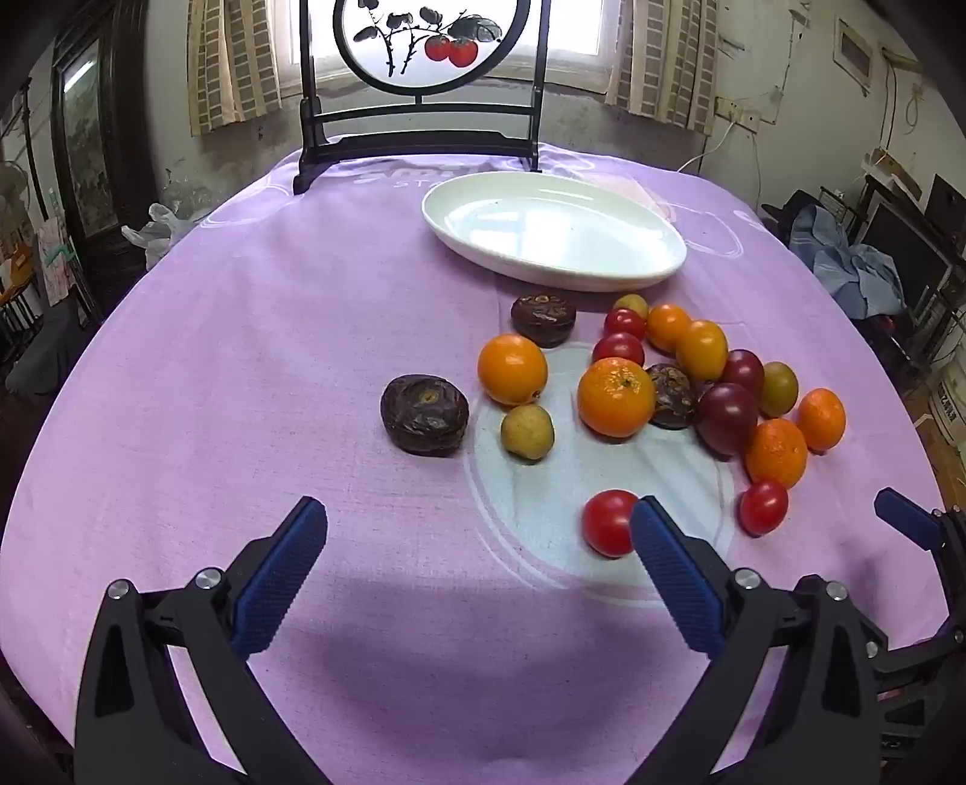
the dark wrinkled fruit near (424, 412) width (real): 1.7 inches
the small orange near (615, 390) ↔ the dark wrinkled fruit near (424, 412) distance: 3.8 inches
